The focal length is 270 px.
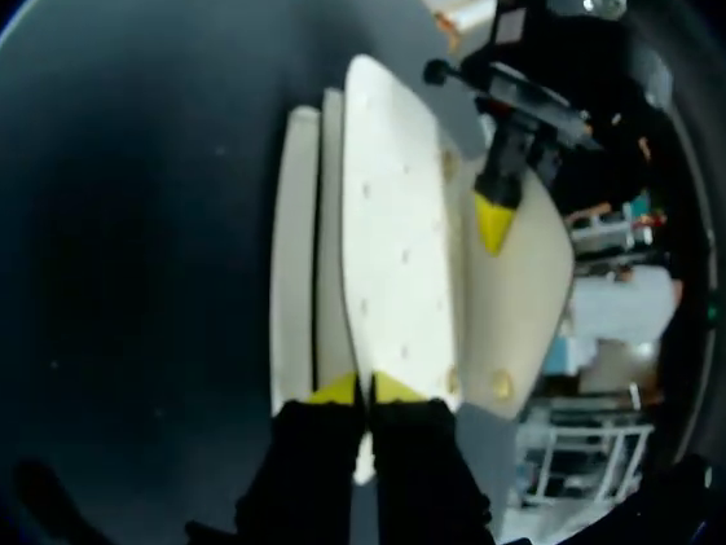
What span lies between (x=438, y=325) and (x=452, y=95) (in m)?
0.40

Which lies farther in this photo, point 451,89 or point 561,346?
point 561,346

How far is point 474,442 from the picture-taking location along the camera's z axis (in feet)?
0.91

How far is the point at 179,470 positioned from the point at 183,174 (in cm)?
14.3

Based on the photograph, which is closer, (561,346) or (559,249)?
(559,249)

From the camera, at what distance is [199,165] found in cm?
11.2

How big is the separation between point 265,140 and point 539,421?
141.13 inches

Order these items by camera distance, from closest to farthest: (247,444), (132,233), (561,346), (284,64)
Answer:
(132,233) < (247,444) < (284,64) < (561,346)

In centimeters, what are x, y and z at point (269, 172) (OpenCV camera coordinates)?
(-5.2, -5.6, 14.1)

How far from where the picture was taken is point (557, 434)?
2.22 meters

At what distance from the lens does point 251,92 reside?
5.25 inches

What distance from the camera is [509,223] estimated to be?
0.526 feet

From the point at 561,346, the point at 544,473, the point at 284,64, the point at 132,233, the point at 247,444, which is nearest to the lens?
the point at 132,233

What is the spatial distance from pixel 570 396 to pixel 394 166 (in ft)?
11.10

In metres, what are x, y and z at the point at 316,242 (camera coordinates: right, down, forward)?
(-0.026, -0.016, 0.150)

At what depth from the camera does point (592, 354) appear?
5.394 ft

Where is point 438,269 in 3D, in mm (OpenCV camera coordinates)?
(48, -2, 170)

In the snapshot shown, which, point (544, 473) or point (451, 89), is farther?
point (544, 473)

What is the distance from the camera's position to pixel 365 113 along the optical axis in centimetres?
14.0

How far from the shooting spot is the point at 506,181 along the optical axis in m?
0.14

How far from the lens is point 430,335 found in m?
0.16

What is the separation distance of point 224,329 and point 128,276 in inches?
2.04

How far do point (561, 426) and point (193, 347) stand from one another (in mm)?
3471
